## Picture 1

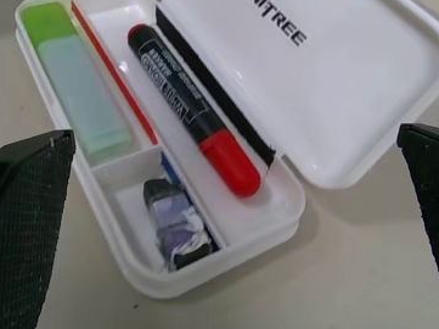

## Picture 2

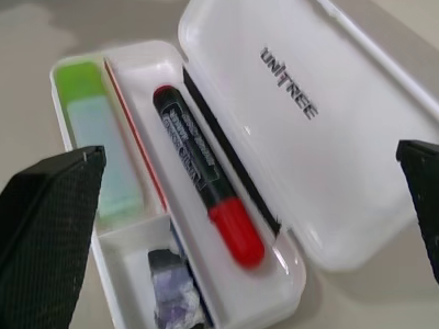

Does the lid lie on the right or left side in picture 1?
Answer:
Right
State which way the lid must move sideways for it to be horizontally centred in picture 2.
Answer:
Left
